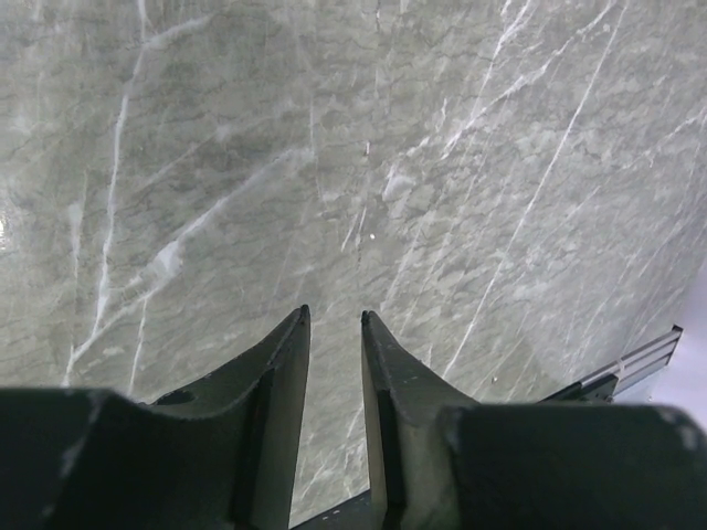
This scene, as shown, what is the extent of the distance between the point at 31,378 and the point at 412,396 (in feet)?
0.671

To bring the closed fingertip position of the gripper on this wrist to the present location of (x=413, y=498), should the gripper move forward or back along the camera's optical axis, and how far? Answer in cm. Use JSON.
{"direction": "back", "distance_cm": 9.4}

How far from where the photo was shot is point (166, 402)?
7.3 centimetres

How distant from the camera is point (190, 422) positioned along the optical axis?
46 millimetres

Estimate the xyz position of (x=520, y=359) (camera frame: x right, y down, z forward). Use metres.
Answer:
(0.175, 0.095, 0.445)

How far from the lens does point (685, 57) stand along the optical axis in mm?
376

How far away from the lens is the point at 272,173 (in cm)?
22.1

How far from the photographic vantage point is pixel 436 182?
0.283 metres

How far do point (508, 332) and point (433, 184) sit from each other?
0.197 metres

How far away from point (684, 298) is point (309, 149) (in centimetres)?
67.5

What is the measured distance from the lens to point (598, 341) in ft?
1.753

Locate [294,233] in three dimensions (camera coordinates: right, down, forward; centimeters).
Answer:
(-3.2, -1.9, 24.3)

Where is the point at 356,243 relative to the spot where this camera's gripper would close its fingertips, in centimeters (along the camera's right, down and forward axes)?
(0.9, -3.3, 12.0)

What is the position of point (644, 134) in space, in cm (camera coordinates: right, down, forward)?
(26.9, -12.3, 39.3)

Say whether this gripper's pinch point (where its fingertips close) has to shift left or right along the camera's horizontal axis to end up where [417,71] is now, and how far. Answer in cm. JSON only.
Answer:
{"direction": "right", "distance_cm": 4.2}

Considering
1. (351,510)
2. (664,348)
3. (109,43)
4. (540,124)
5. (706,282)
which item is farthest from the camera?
(664,348)

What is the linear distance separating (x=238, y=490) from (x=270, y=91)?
18.2cm

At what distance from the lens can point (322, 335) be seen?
28.6cm

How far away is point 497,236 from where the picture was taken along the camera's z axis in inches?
13.39

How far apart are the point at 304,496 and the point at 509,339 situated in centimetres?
23.4

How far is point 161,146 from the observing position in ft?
0.621

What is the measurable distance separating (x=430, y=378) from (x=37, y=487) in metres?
0.071

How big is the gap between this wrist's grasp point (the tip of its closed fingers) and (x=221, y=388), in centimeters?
7.2

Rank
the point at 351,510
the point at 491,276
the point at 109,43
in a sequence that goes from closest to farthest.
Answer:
the point at 109,43 → the point at 491,276 → the point at 351,510

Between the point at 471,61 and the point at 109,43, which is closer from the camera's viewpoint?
the point at 109,43

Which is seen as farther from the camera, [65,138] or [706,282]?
[706,282]

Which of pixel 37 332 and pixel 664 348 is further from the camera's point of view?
pixel 664 348
